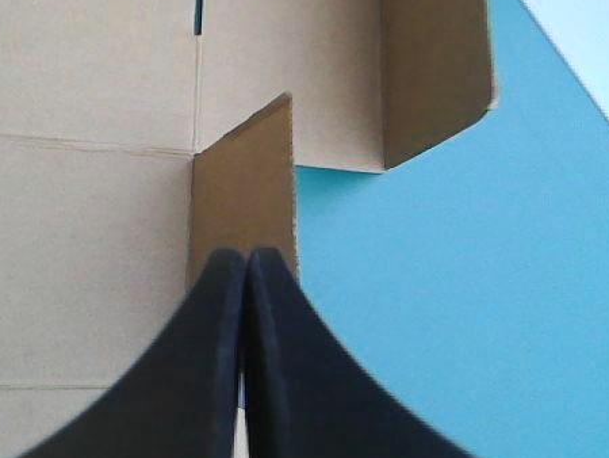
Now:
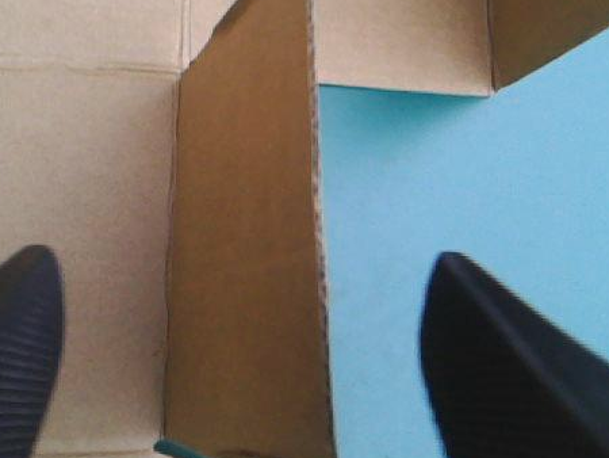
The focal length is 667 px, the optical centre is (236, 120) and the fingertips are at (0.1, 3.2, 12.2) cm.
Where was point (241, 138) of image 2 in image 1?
[246, 199]
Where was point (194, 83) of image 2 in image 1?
[206, 163]
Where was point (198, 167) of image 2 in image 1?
[212, 214]
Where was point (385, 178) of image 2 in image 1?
[316, 223]
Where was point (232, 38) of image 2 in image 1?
[239, 142]
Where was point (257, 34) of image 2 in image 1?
[258, 143]
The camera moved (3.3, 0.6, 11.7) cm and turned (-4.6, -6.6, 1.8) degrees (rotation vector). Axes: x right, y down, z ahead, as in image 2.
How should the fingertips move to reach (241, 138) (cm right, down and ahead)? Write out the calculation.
Same point in image 1: (246, 199)
Lens distortion: small
With the camera's turn undone = (246, 199) rotated by (4.6, 6.6, -1.8) degrees = (325, 144)
Parallax in x = 325 - 241 = 84 px
Pixels from centre = 325 - 236 = 89 px
Depth = (focal length · move right - pixels from centre · move ahead) / parallax = (667 · 3.3 - 89 · 11.7) / 84 = (2201.1 - 1041.3) / 84 = 1159.8 / 84 = 13.8 cm
Right of the camera = (x - centre x) · depth / focal length = (241 - 236) · 13.8 / 667 = 0.1 cm
Down from the camera = (y - centre y) · depth / focal length = (138 - 120) · 13.8 / 667 = 0.4 cm
Offset = (right, down, depth) - fingertips = (0.1, 0.4, 13.8) - (0.1, 3.2, 12.2) = (0.0, -2.8, 1.6) cm
Between the fingers? no
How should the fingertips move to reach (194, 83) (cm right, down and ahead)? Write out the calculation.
Same point in image 1: (206, 163)
Lens distortion: small
With the camera's turn undone = (206, 163) rotated by (4.6, 6.6, -1.8) degrees = (283, 109)
Parallax in x = 283 - 194 = 89 px
Pixels from centre = 283 - 236 = 47 px
Depth = (focal length · move right - pixels from centre · move ahead) / parallax = (667 · 3.3 - 47 · 11.7) / 89 = (2201.1 - 549.9) / 89 = 1651.2 / 89 = 18.6 cm
Right of the camera = (x - centre x) · depth / focal length = (194 - 236) · 18.6 / 667 = -1.2 cm
Down from the camera = (y - centre y) · depth / focal length = (83 - 120) · 18.6 / 667 = -1.0 cm
Offset = (right, down, depth) - fingertips = (-1.2, -1.0, 18.6) - (0.1, 3.2, 12.2) = (-1.3, -4.2, 6.4) cm
Between the fingers? no
